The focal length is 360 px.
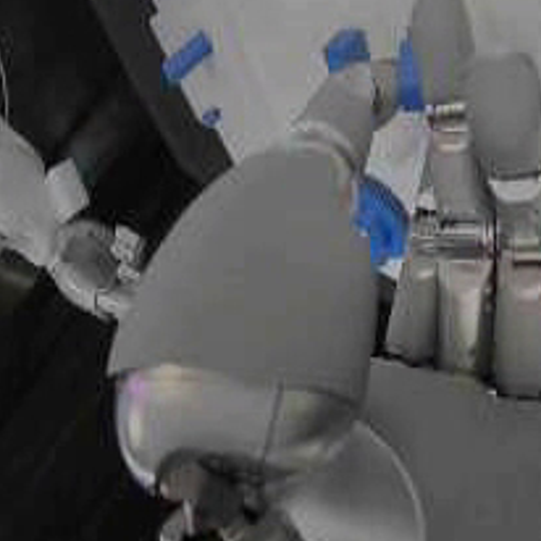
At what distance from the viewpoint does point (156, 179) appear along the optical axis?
4.545ft

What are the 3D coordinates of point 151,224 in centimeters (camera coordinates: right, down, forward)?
(-45.5, -12.3, 136.4)

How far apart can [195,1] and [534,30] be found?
21.6 centimetres

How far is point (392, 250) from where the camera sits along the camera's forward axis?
23.7 centimetres

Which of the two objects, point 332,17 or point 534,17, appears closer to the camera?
point 534,17

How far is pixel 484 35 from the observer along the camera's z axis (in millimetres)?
99

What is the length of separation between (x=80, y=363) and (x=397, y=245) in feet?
4.361

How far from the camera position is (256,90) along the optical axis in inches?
9.58

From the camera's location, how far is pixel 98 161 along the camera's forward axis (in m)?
1.209

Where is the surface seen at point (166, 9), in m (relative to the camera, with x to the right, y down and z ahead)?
(-0.102, -0.176, 0.285)

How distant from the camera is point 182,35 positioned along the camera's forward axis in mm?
263

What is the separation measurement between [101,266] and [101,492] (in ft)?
2.612

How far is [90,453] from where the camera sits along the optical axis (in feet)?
3.436

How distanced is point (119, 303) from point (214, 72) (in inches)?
9.19

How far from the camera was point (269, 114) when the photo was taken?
25.7 centimetres

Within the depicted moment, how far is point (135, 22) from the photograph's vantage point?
0.369 m

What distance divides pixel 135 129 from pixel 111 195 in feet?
0.687

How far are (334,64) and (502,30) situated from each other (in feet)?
0.227

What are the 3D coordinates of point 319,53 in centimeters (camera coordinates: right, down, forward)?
(2.2, -8.9, 17.1)
